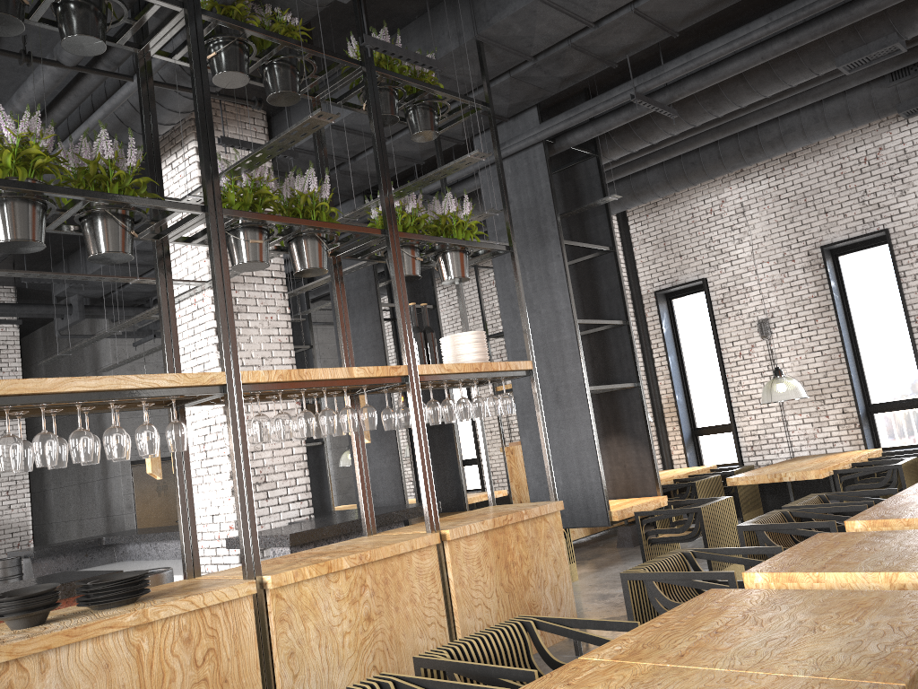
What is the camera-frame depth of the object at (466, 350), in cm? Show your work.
Opposite edges: (441, 351), (487, 351)
Physical size across the line of sight ≈ 32.8 cm
Size in the image = 487 - 441 = 46 px
Focal length ≈ 790 px
Distance from the camera = focal length × physical size / size in the image = 790 × 32.8 / 46 = 563.3 cm
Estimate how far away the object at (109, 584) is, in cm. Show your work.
Opposite edges: (79, 586), (149, 578)
Physical size across the line of sight ≈ 31.4 cm
Size in the image = √((149 - 79)² + (586 - 578)²) = 70 px
Distance from the camera = focal length × physical size / size in the image = 790 × 31.4 / 70 = 354.4 cm
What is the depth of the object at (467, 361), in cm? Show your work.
Opposite edges: (446, 361), (489, 361)
Physical size across the line of sight ≈ 31.1 cm
Size in the image = 489 - 446 = 43 px
Distance from the camera = focal length × physical size / size in the image = 790 × 31.1 / 43 = 571.4 cm
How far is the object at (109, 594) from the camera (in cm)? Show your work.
Opposite edges: (77, 600), (150, 589)
Physical size across the line of sight ≈ 33.0 cm
Size in the image = √((150 - 77)² + (600 - 589)²) = 74 px
Distance from the camera = focal length × physical size / size in the image = 790 × 33.0 / 74 = 352.3 cm
